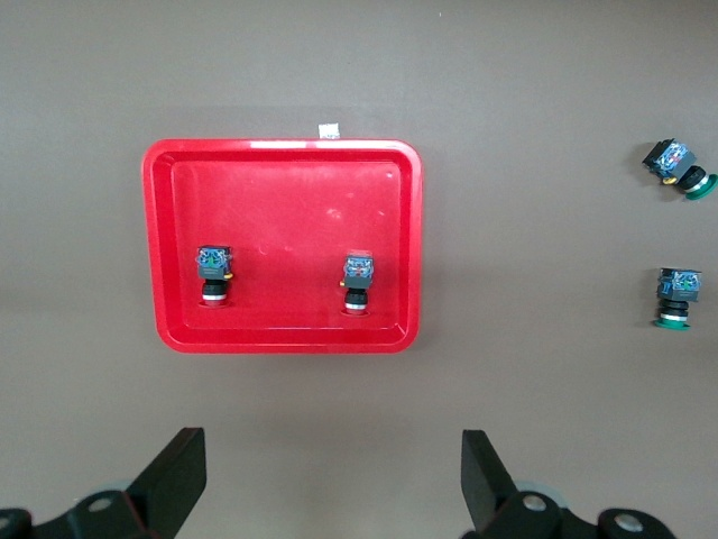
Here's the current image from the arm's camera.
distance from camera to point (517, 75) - 0.516 metres
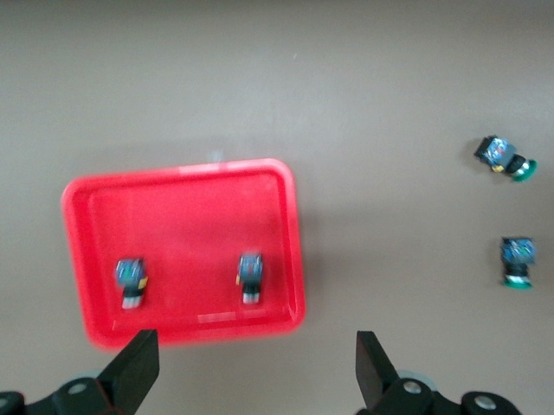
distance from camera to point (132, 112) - 0.484 metres
